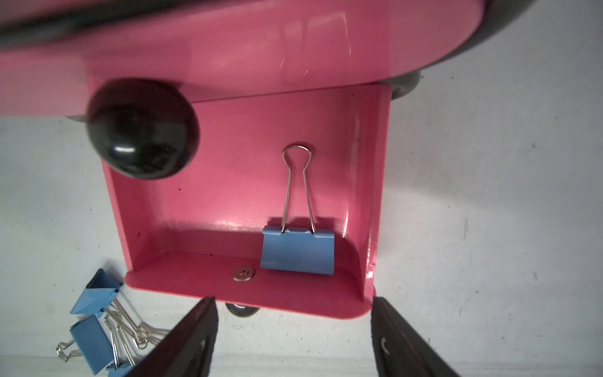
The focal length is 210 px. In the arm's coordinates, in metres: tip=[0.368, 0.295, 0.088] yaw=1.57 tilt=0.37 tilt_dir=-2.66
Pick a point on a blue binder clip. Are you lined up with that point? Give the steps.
Blue binder clip: at (296, 249)
Where the gripper would land: (309, 256)
Offset right in the image ≈ -0.010 m
Offset up in the image ≈ 0.004 m
Image right, in the arm's axes = (cos(yaw), sin(yaw)) = (cos(1.57), sin(1.57)) = (0.001, 1.000)
Image up, in the arm's axes = (-sin(yaw), cos(yaw)) = (-1.000, 0.001)
Move = offset right × image right + offset up × image up = -0.010 × (0.001, 1.000) + 0.004 × (-1.000, 0.001) = (-0.004, -0.010) m
Target = tip + move = (0.368, 0.295) + (-0.004, -0.010) = (0.364, 0.285) m
Length of the move = √((-0.004)² + (-0.010)²) = 0.011 m
Lined up (within 0.02 m)? 0.011 < 0.02, so yes
